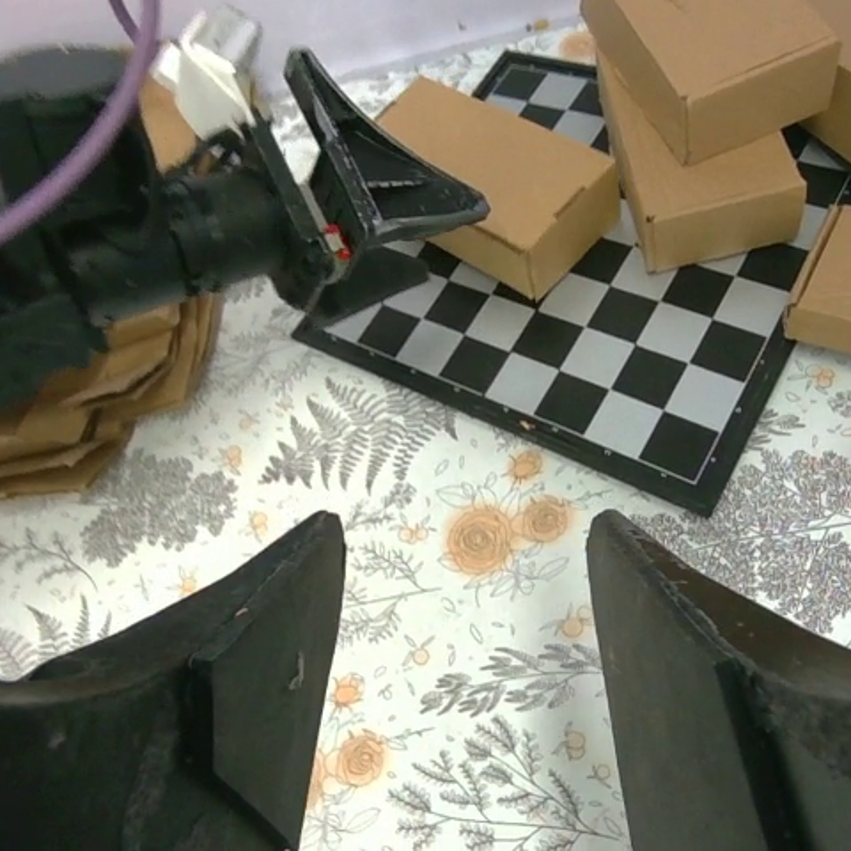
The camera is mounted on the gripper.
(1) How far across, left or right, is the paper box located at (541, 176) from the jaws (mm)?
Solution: right 48
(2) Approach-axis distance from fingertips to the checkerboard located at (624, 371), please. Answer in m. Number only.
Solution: 0.253
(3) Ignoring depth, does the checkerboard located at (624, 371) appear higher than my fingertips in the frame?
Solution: yes
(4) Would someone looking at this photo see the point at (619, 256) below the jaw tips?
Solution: no
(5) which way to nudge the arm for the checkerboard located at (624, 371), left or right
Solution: right
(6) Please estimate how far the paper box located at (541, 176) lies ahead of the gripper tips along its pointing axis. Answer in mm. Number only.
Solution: 364
